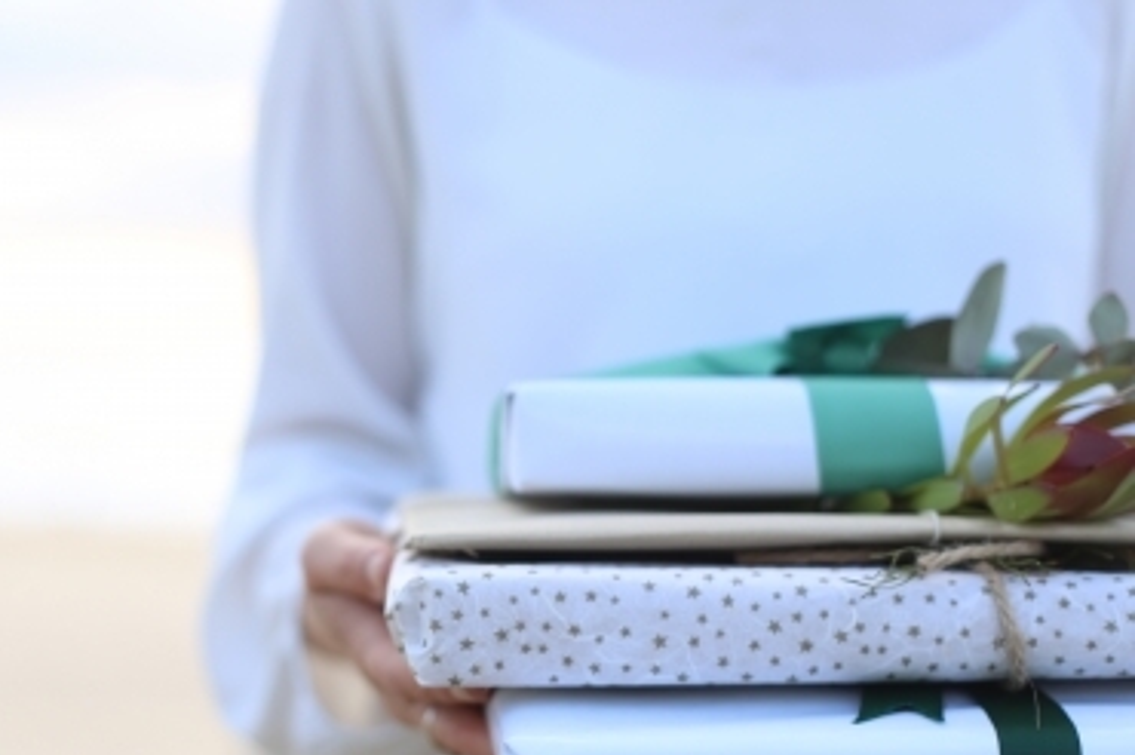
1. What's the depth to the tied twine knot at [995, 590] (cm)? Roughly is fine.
93 cm
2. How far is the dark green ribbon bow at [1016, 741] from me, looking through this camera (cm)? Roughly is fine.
90 cm
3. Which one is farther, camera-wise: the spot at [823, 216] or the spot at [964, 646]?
The spot at [823, 216]
